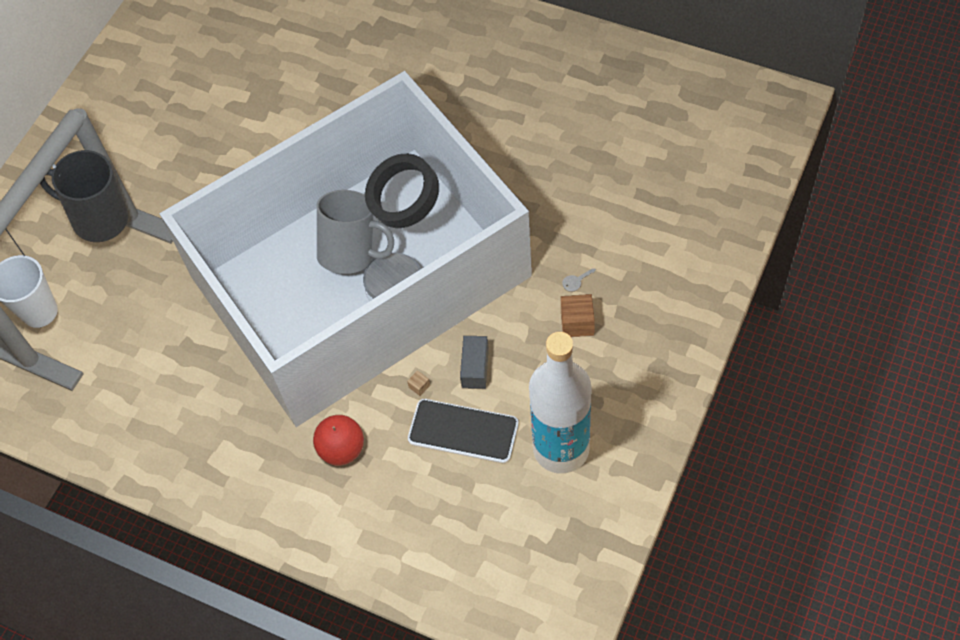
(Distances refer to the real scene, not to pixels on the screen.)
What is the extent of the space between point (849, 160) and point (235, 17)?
135.6 cm

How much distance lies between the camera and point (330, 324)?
187.6 centimetres

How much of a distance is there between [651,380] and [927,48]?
1522mm

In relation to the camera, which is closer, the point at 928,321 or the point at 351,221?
the point at 351,221

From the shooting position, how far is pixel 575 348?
6.027ft

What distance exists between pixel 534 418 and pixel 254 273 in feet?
1.725

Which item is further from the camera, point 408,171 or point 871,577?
point 871,577

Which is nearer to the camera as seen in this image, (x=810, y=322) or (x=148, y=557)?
(x=148, y=557)

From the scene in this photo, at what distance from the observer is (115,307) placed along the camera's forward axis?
75.36 inches

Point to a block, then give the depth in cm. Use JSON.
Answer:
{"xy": [577, 315], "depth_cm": 181.2}

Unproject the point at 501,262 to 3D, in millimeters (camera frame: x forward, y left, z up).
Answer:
(1810, -30, 79)

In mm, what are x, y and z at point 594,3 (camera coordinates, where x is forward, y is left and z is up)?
(2095, -182, 504)

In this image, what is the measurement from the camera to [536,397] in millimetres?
1589

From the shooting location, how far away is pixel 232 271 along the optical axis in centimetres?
192.8

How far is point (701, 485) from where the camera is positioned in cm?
246.9

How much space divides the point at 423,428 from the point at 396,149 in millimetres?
455

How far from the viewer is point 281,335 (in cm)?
187.2

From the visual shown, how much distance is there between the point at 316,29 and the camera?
2146 millimetres
